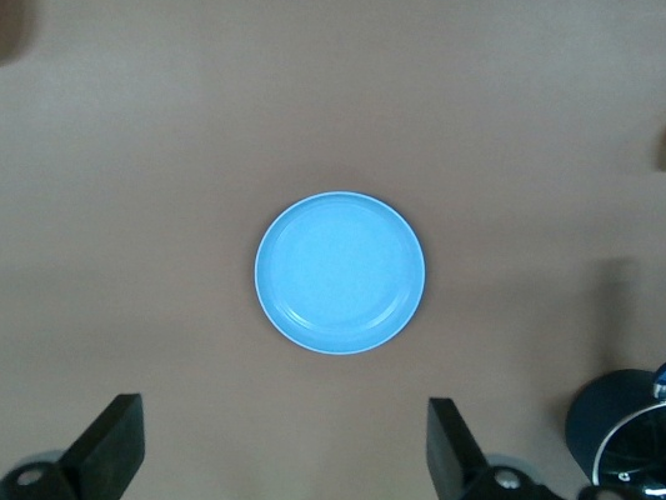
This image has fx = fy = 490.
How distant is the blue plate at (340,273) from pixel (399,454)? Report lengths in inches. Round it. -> 10
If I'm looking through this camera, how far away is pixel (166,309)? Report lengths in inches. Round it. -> 24
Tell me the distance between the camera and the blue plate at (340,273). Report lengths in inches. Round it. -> 23
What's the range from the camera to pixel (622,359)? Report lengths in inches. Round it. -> 24
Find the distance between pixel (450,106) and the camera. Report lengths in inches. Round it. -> 21
